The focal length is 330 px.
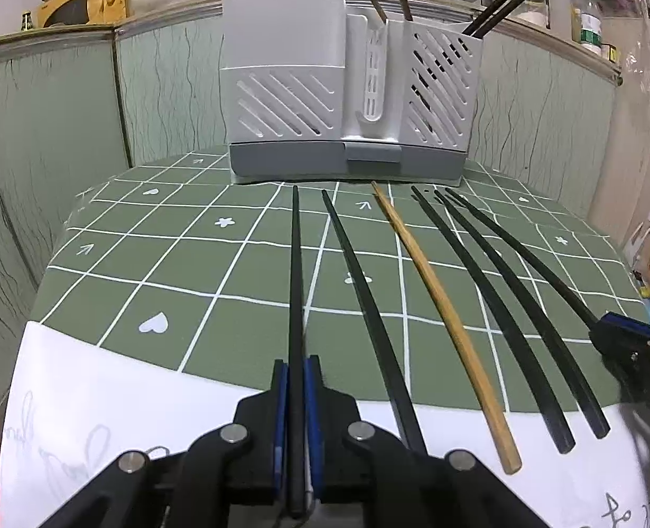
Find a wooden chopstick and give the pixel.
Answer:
[447,311]

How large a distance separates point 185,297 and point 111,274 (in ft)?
0.204

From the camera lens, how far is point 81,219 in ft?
0.751

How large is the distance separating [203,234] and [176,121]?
2.311 feet

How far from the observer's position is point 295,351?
13.3 centimetres

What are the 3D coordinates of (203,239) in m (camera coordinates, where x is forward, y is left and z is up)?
(0.206, 0.081, 0.018)

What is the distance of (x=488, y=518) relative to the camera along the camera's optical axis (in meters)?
0.042

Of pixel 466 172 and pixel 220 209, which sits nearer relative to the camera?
pixel 220 209

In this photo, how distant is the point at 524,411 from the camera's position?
11.3 centimetres

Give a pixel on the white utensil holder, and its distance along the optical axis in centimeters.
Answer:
(345, 94), 26.2 centimeters

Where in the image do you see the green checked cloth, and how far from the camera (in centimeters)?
(186, 236), 20.9 centimeters

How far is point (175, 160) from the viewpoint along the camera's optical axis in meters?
0.359

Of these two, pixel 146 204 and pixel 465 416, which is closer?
pixel 465 416

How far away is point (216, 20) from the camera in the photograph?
57.9 centimetres

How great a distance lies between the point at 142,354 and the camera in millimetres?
126

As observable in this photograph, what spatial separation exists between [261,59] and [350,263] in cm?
20.2

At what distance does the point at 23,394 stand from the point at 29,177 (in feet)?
2.134

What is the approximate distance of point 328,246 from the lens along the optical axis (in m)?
0.205

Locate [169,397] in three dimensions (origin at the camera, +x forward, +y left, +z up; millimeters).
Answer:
(109, 61, -52)

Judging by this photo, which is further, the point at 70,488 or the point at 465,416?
the point at 465,416
